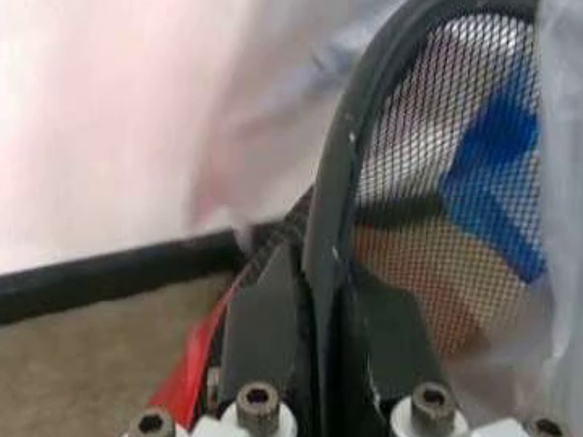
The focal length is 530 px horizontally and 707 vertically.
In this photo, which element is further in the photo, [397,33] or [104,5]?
[104,5]

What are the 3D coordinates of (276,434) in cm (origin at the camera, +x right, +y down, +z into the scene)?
(-0.2, 2.6, 8.3)

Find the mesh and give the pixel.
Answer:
(467, 73)

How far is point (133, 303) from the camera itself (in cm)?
47.3

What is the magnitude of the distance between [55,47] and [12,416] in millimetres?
240

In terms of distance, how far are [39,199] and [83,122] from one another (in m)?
0.061

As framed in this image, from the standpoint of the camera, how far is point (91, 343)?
0.443 m

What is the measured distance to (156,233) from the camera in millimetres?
431

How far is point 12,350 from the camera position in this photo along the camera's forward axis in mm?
417

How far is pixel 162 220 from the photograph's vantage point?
0.422 metres

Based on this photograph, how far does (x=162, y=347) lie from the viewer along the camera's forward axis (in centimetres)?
46.8

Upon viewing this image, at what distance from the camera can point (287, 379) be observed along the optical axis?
0.090 meters

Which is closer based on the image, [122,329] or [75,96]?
[75,96]

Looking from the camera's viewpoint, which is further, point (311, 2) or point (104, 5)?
point (104, 5)

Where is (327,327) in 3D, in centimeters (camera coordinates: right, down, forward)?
(0.8, 1.7, 11.1)

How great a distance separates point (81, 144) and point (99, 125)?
1.6 cm

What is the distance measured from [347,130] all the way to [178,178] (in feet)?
0.931

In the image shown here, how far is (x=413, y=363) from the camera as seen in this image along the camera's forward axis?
0.314 feet
